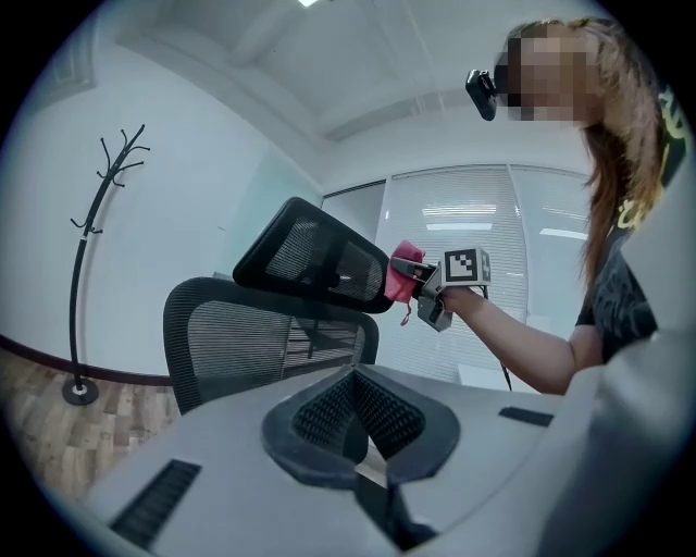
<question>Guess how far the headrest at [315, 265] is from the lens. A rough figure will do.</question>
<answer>roughly 31 cm</answer>
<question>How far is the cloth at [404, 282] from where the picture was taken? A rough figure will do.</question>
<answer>roughly 34 cm</answer>
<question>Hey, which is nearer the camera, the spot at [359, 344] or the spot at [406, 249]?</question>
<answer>the spot at [406, 249]</answer>
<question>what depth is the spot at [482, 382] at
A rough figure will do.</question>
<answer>roughly 58 cm</answer>
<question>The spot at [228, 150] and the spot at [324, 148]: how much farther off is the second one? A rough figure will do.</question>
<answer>roughly 107 cm</answer>
